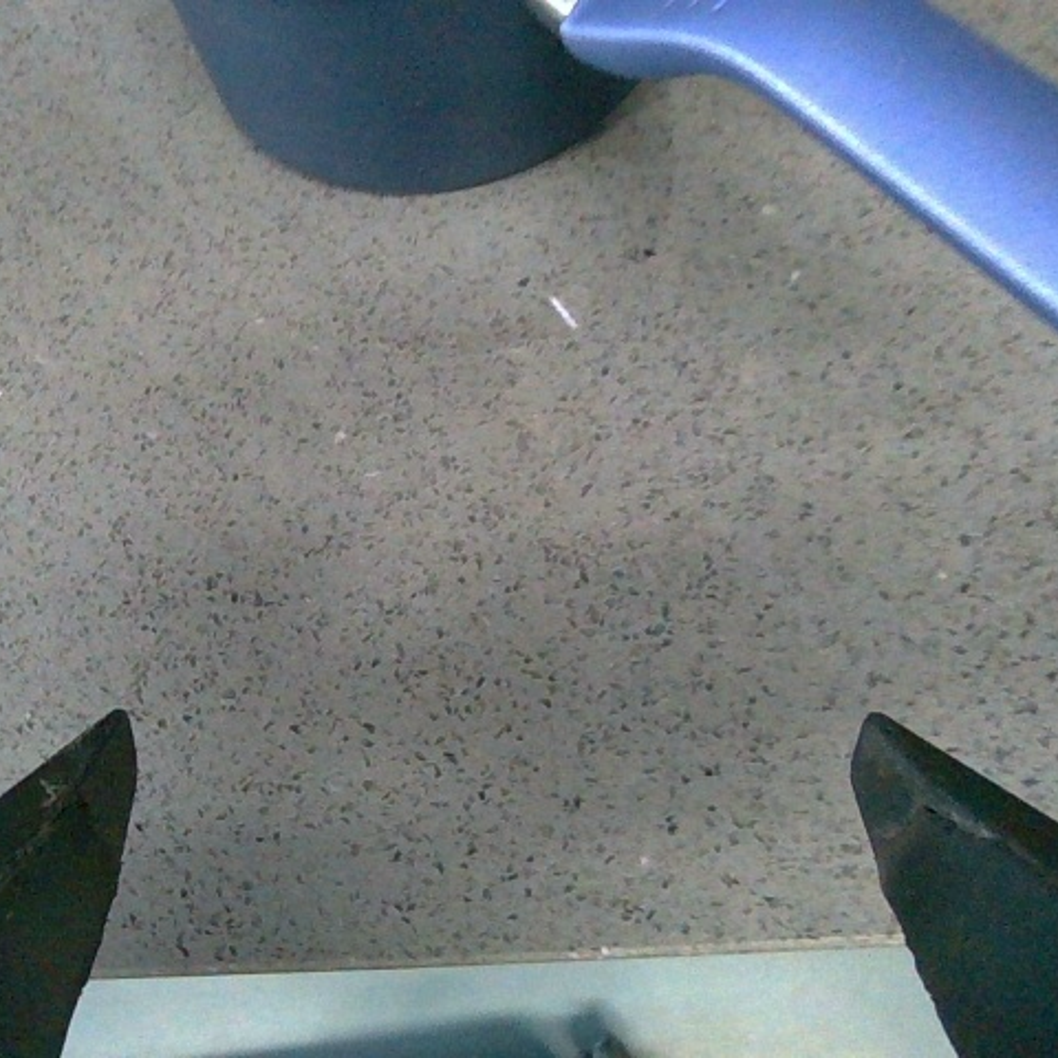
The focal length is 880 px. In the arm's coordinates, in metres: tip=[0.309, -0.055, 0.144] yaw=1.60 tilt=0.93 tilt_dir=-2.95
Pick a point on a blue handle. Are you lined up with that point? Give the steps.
Blue handle: at (968, 137)
Spot straight below the gripper: (542, 824)
Offset right in the image ≈ 0.080 m
Offset up in the image ≈ 0.099 m
Image right, in the arm's axes = (cos(yaw), sin(yaw)) = (cos(1.60), sin(1.60)) = (-0.029, 1.000)
Image up, in the arm's axes = (-sin(yaw), cos(yaw)) = (-1.000, -0.029)
Move = offset right * image right + offset up * image up = 0.080 * (-0.029, 1.000) + 0.099 * (-1.000, -0.029) = (-0.101, 0.077) m
New position = tip + move = (0.309, -0.055) + (-0.101, 0.077) = (0.208, 0.022) m
Distance to move = sqrt((-0.101)^2 + 0.077^2) = 0.127 m
Lined up (within 0.02 m)? 0.127 >= 0.02, so no
